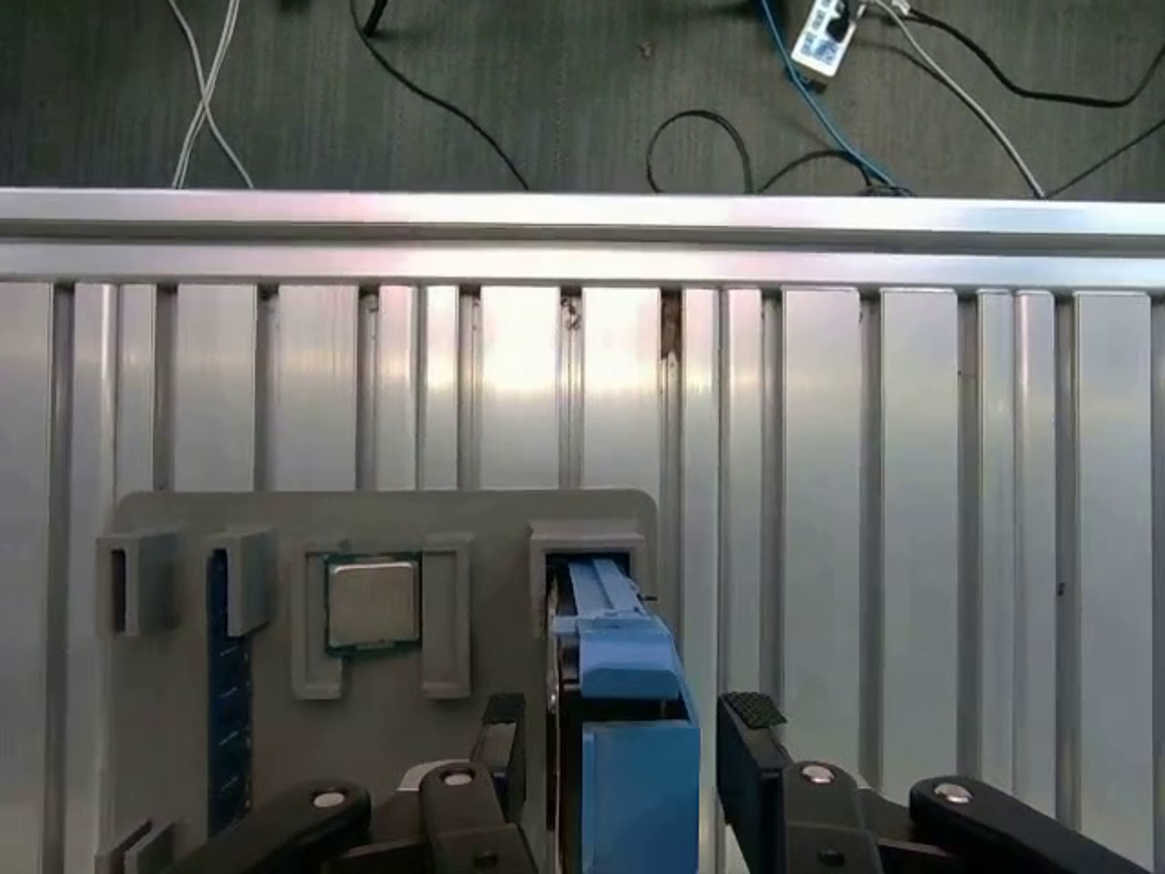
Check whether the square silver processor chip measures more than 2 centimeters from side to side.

yep

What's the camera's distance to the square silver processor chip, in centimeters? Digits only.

26.4

